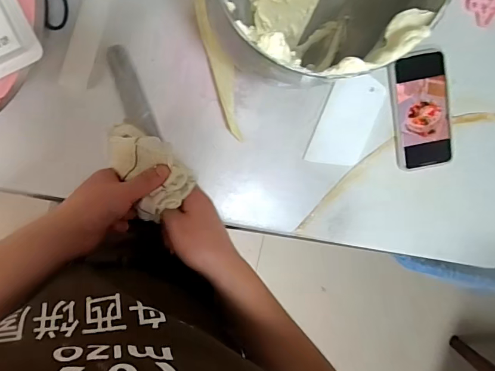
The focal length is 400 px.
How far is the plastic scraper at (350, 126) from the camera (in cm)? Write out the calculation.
Opposite edges: (366, 75), (329, 165)
True size: about 13.9 cm
Size in pixels = sqrt((366 - 329)^2 + (165 - 75)^2) = 97 px
Depth = focal length * true size / size in pixels = 400 * 13.9 / 97 = 57.3 cm
